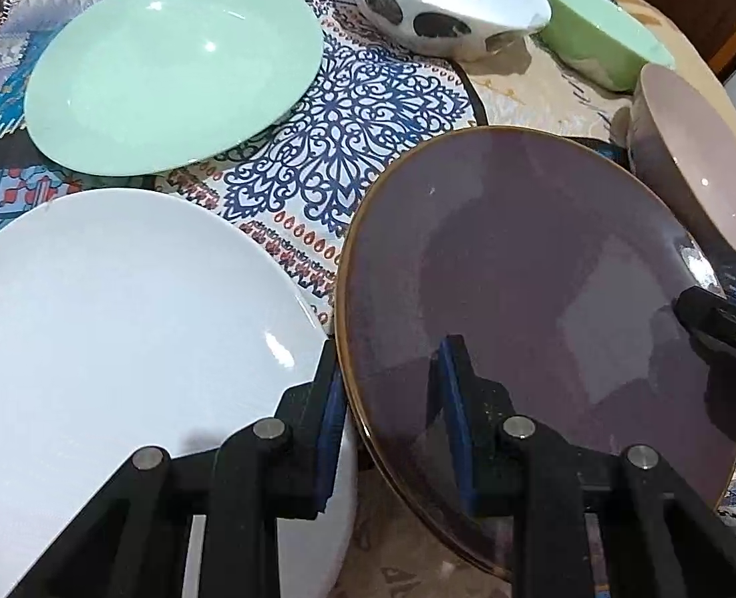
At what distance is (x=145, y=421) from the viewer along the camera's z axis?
12.8 centimetres

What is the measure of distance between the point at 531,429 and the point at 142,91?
0.759 ft

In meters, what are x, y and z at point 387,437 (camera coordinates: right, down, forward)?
(0.005, 0.036, 0.104)

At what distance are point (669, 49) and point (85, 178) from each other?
0.508 metres

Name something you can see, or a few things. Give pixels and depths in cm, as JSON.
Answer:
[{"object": "white plate", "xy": [115, 349], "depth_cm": 13.2}, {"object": "mint green plate", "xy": [168, 69], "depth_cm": 18.7}, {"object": "patchwork cloth", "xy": [343, 135], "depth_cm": 17.5}]

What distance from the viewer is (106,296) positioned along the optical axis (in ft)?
0.447

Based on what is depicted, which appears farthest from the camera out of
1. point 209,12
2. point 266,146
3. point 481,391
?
point 209,12

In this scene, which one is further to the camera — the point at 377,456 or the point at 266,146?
the point at 266,146

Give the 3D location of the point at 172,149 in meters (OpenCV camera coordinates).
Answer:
(-0.090, -0.064, 0.161)

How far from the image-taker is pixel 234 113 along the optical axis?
177 mm

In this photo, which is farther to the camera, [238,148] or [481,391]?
[238,148]

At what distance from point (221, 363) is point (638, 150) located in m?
0.235

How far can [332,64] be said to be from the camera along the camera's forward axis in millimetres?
197

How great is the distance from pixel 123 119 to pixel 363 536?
0.708 ft

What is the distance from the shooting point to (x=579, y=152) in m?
0.172

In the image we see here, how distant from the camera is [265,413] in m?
0.136

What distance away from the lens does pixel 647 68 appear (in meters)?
0.184

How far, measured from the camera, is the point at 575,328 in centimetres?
14.7
